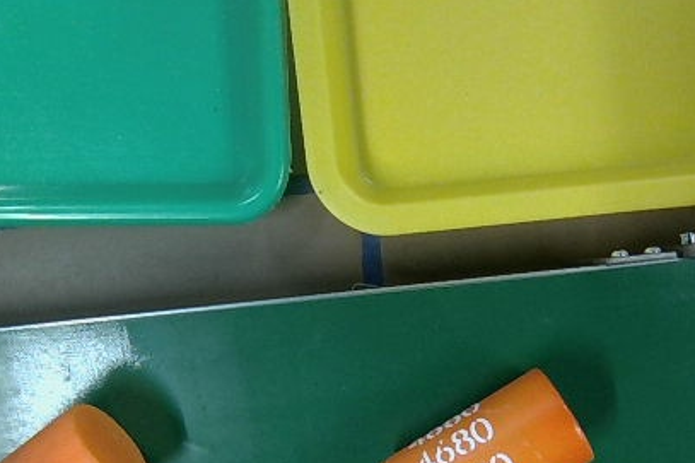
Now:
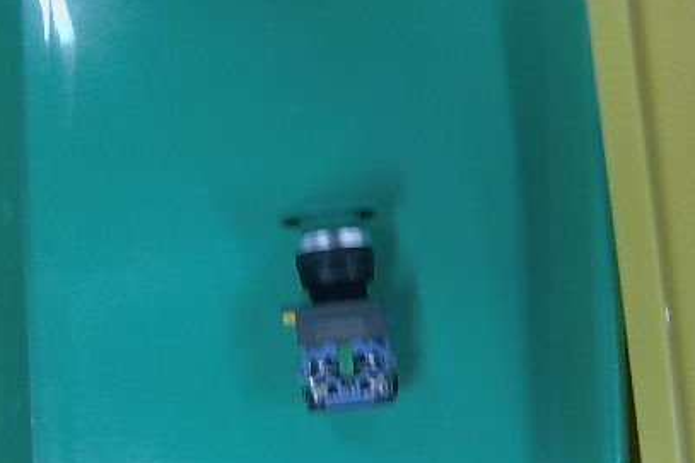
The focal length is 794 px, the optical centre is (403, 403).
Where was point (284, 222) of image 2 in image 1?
out of view
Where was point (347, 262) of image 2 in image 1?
out of view
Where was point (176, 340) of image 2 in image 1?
out of view
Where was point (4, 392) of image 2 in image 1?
out of view
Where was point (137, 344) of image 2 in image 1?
out of view
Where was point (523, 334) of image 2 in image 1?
out of view
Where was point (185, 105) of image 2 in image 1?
out of view
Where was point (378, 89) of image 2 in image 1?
out of view
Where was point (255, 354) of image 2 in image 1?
out of view
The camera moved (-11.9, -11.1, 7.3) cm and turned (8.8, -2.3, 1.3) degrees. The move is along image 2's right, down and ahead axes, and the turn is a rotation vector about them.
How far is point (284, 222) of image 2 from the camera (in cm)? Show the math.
Same point in image 1: out of view, so can't triangulate
Depth by eye ≈ 33.3 cm
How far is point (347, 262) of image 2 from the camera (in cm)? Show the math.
Same point in image 1: out of view, so can't triangulate
Depth by eye ≈ 30.3 cm
